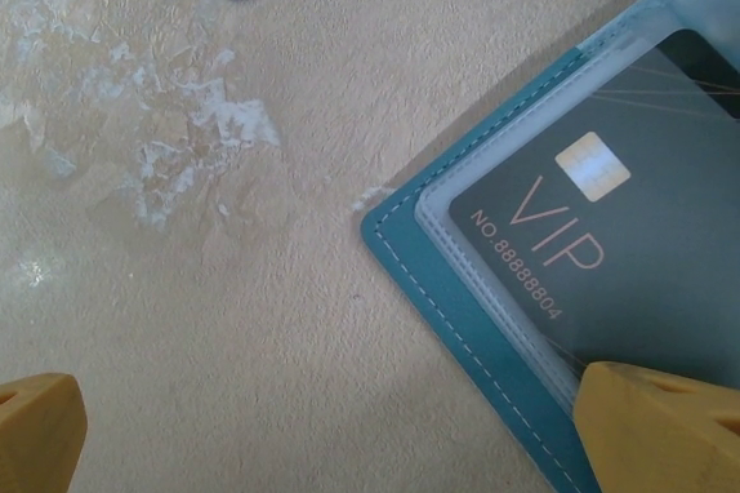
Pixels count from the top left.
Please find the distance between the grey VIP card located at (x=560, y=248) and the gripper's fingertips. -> 2.1 inches.
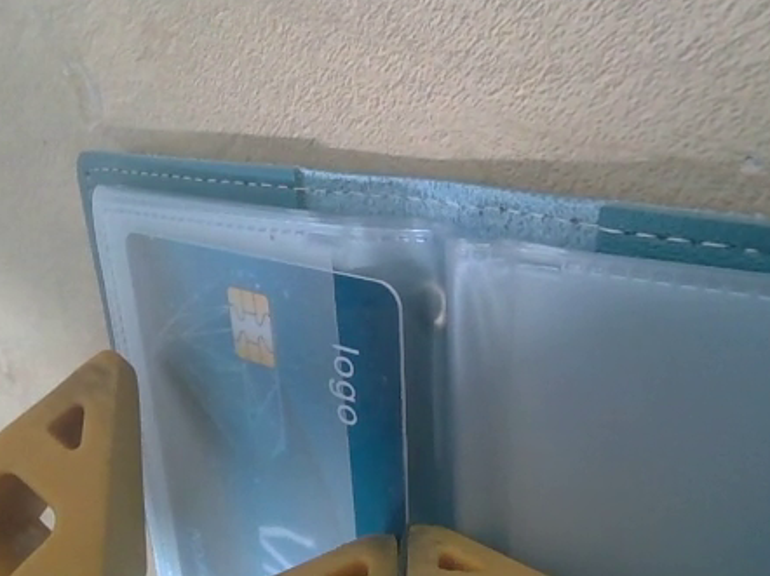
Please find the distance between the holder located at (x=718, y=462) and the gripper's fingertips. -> 1.7 inches.
